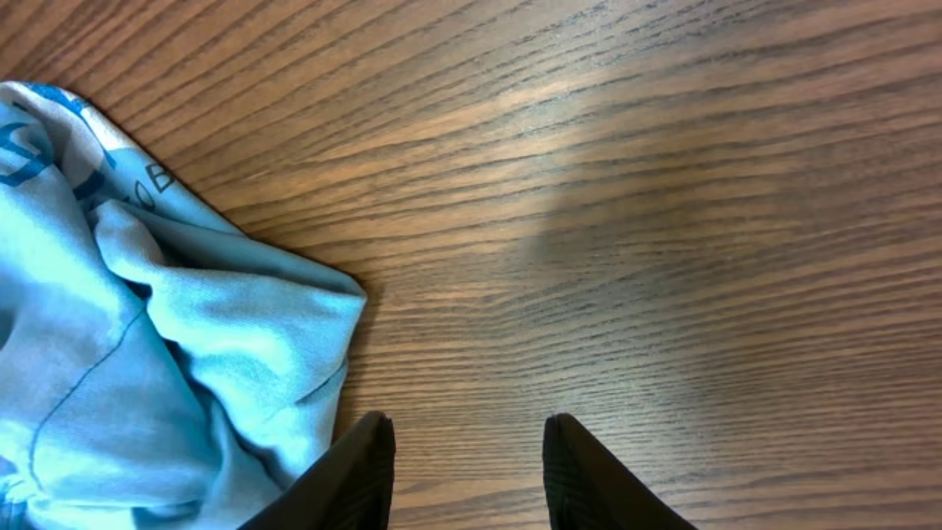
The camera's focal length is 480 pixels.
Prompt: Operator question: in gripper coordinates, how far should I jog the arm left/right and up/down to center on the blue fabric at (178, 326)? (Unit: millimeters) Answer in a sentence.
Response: The sideways and vertical offset from the gripper's axis to the blue fabric at (178, 326) is 117 mm left and 32 mm down.

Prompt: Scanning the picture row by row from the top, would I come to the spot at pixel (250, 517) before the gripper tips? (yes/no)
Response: No.

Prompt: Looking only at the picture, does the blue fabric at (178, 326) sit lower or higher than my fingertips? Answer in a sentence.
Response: In the picture, the blue fabric at (178, 326) appears higher than the fingertips.

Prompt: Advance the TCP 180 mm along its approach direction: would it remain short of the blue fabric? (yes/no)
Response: No.

